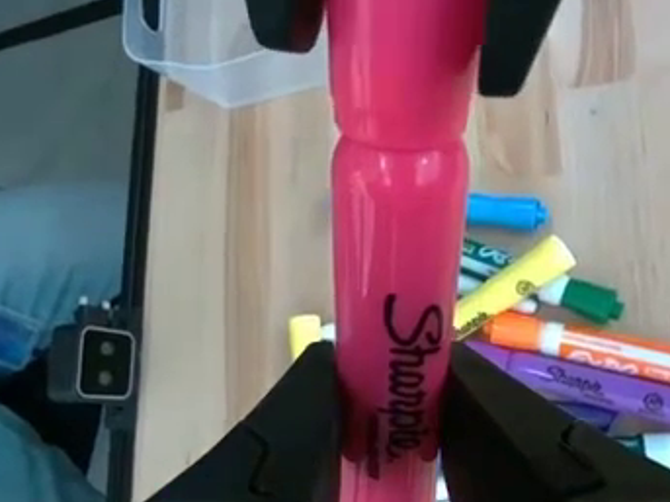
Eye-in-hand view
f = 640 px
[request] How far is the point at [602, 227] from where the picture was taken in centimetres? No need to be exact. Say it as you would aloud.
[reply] thirty-three centimetres
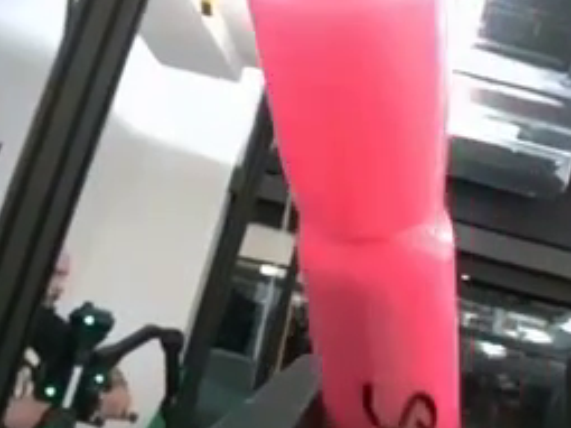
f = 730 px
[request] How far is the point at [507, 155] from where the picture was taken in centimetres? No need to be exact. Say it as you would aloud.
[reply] four hundred fifteen centimetres
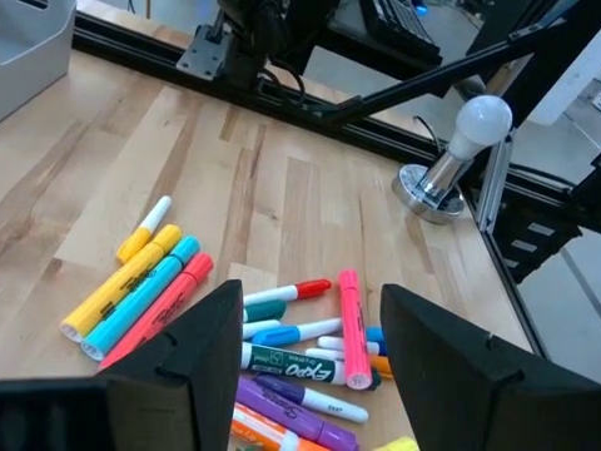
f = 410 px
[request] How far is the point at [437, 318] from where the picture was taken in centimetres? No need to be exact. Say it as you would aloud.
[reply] eight centimetres
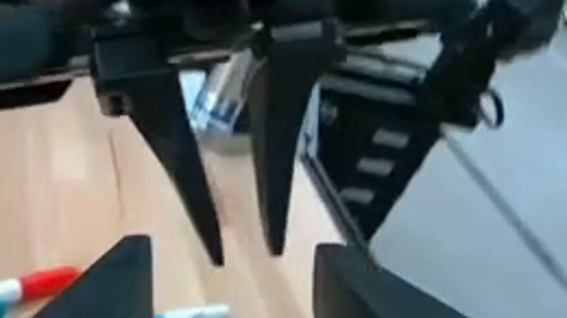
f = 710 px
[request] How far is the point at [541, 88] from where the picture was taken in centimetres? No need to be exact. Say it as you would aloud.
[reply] three hundred ninety-eight centimetres
